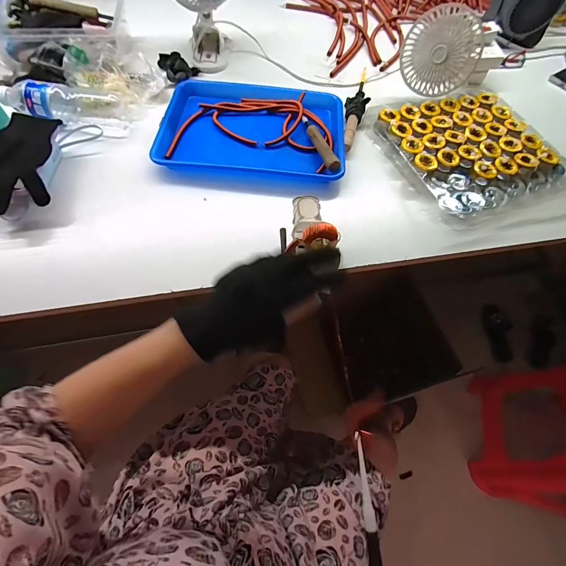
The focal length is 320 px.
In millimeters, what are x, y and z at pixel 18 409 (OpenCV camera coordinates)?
(-223, 107, 270)

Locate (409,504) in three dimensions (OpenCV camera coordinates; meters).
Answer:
(0.401, 0.700, 1.012)

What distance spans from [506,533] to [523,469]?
0.251 metres

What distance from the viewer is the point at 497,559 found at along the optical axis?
37.39 inches

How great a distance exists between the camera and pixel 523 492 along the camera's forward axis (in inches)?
36.96

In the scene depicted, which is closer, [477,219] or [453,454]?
[477,219]

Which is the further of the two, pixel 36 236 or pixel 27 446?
pixel 36 236

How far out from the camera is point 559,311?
1.166m

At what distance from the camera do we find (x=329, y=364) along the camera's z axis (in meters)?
0.973

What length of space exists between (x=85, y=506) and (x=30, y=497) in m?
0.077

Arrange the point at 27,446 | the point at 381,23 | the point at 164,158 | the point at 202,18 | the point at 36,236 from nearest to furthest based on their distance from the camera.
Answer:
the point at 27,446 → the point at 36,236 → the point at 164,158 → the point at 202,18 → the point at 381,23

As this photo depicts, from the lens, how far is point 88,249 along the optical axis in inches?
22.04

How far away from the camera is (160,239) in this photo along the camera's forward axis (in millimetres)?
623

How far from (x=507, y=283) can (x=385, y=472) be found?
0.935 meters

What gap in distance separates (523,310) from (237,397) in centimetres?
115.1

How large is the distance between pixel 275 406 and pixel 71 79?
732 millimetres

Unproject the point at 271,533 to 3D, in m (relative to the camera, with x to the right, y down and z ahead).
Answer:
(-0.015, 0.319, 0.407)

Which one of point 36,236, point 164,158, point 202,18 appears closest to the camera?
point 36,236

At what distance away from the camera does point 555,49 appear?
82.6 cm

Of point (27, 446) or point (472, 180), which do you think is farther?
point (472, 180)

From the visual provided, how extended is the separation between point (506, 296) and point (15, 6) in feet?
5.438

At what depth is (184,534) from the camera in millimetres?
287

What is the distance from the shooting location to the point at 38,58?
609 millimetres
